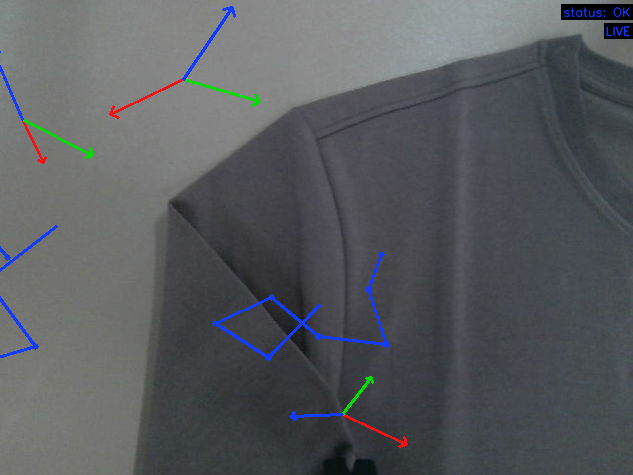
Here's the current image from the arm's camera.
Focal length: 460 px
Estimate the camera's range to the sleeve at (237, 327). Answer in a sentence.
It's roughly 18.5 cm from the lens.
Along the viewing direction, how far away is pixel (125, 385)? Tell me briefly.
18.5 cm.
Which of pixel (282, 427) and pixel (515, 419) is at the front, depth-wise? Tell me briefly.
Pixel (282, 427), by the look of it.
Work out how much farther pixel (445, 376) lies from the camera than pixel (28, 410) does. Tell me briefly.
Looks like 2.9 cm.
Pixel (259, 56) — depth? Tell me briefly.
Close to 21.6 cm.
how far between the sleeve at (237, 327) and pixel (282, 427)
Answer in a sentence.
It comes to 4.2 cm.
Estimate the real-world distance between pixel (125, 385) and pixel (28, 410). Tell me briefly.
About 3.7 cm, straight-line.
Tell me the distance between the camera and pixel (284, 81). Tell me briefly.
Approximately 21.6 cm.
